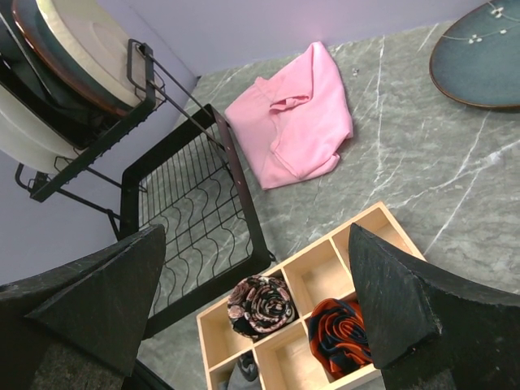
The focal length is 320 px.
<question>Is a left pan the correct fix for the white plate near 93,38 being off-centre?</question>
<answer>Yes</answer>
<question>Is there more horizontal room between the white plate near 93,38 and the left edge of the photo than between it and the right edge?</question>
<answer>No</answer>
